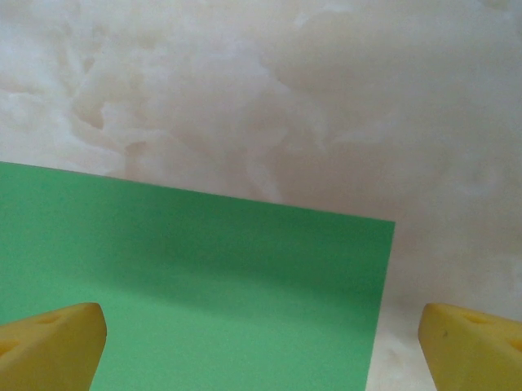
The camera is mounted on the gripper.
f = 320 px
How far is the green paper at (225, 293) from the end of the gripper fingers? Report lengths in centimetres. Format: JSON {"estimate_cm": 2.4}
